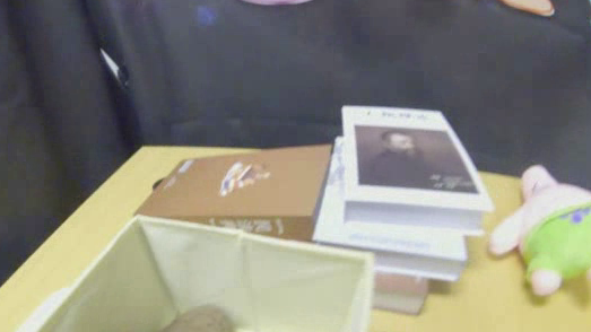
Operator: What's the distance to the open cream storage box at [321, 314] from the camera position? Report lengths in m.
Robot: around 0.268 m
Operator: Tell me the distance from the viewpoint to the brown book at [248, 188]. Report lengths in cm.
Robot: around 49.6 cm
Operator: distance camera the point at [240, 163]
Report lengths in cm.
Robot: around 57.8 cm
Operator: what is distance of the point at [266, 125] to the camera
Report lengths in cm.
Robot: around 91.4 cm
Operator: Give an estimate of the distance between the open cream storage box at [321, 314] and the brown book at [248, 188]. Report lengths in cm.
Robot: around 26.3 cm
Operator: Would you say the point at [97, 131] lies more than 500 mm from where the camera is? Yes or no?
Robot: yes
